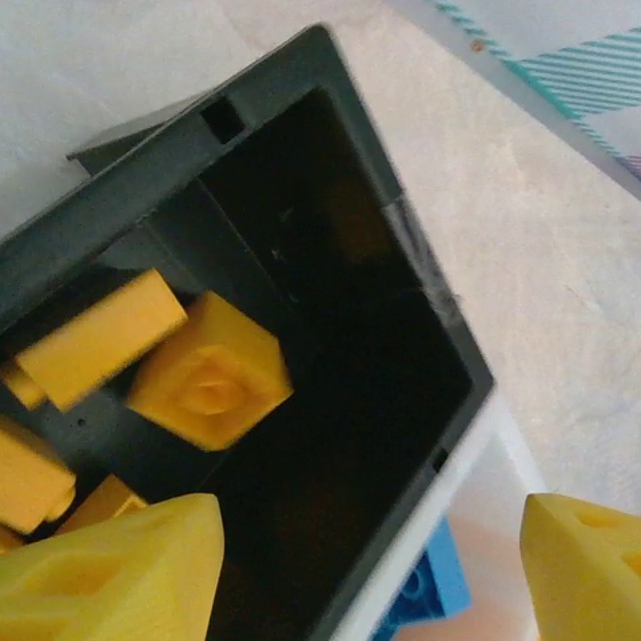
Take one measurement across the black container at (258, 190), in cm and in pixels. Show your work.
Real size ≈ 13.5 cm
Edge pixels: (83, 149), (423, 490)
Apparent size = √((423 − 83)² + (490 − 149)²) = 482 px
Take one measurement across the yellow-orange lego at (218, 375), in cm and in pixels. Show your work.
Real size ≈ 4.3 cm
Edge pixels: (173, 430), (260, 327)
Apparent size = √((260 − 173)² + (430 − 327)²) = 135 px
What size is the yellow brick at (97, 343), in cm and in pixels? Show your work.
Real size ≈ 3.8 cm
Edge pixels: (37, 384), (173, 294)
Apparent size = √((173 − 37)² + (384 − 294)²) = 163 px
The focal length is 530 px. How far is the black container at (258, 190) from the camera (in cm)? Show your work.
Depth = focal length × real size / apparent size = 530 × 13.5 / 482 = 14.8 cm
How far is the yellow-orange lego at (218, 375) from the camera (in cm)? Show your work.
Depth = focal length × real size / apparent size = 530 × 4.3 / 135 = 16.9 cm
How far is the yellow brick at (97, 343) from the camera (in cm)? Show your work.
Depth = focal length × real size / apparent size = 530 × 3.8 / 163 = 12.4 cm
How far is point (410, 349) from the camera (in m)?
0.17
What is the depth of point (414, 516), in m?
0.15
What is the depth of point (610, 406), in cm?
45.8
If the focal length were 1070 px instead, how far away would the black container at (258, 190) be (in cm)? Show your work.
Depth = focal length × real size / apparent size = 1070 × 13.5 / 482 = 30.0 cm
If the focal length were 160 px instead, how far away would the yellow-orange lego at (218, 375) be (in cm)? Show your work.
Depth = focal length × real size / apparent size = 160 × 4.3 / 135 = 5.1 cm
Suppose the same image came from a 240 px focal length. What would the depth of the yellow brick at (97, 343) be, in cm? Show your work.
Depth = focal length × real size / apparent size = 240 × 3.8 / 163 = 5.6 cm
